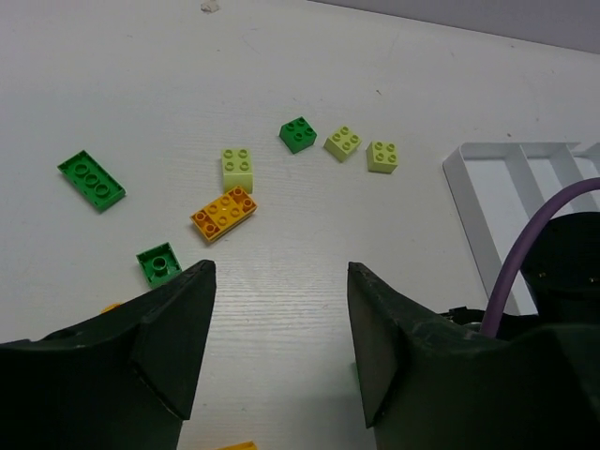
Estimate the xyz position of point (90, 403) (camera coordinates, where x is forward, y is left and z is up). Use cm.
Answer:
(6.1, 3.4, -3.0)

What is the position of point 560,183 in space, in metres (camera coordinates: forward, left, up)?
(0.517, -0.380, 0.064)

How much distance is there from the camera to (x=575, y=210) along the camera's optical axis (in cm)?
50.1

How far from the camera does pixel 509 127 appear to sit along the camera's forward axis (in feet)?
1.78

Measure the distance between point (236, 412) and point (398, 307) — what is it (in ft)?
0.93

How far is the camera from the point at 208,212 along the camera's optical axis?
1.224ft

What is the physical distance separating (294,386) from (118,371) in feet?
0.99

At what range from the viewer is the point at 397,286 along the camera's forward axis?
0.41 metres

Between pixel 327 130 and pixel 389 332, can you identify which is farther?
pixel 327 130

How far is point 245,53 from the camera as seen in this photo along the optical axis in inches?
19.53

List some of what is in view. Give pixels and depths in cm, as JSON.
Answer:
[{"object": "dark green brick", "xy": [297, 135], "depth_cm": 43.4}, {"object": "orange lego", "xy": [225, 214], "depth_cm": 37.8}]

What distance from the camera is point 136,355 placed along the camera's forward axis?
7.6 centimetres

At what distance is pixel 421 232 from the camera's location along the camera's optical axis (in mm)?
439

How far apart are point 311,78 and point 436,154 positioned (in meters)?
0.20

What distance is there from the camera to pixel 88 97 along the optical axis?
0.42m

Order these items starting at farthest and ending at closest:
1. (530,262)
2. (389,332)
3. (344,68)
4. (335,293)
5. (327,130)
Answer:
(344,68)
(327,130)
(335,293)
(530,262)
(389,332)

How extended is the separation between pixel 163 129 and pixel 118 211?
11.2cm

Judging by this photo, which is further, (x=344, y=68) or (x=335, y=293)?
(x=344, y=68)
